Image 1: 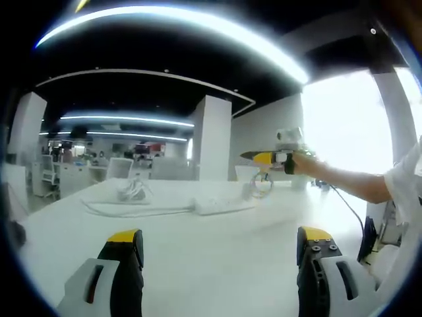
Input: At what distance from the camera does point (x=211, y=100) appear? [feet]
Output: 10.2 ft
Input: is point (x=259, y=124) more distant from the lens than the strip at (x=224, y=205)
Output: yep
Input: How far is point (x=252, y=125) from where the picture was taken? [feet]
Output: 12.1 ft
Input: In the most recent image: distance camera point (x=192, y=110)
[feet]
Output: 12.9 ft
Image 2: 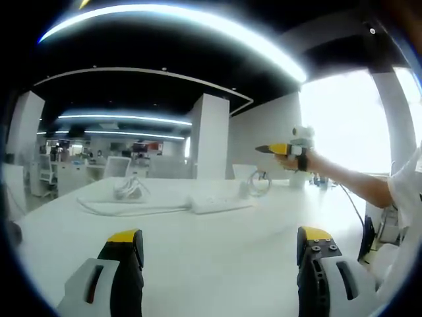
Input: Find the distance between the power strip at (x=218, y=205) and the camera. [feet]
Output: 1.2 ft
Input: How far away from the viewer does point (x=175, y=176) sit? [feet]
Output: 4.1 ft
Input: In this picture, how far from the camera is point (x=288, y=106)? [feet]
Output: 8.3 ft
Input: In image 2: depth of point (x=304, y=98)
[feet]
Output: 7.1 ft
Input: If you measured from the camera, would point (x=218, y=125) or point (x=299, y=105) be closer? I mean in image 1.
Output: point (x=299, y=105)
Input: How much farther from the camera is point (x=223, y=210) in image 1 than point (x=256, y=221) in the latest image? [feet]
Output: 0.2 ft
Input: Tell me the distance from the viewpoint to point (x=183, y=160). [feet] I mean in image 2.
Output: 4.3 ft
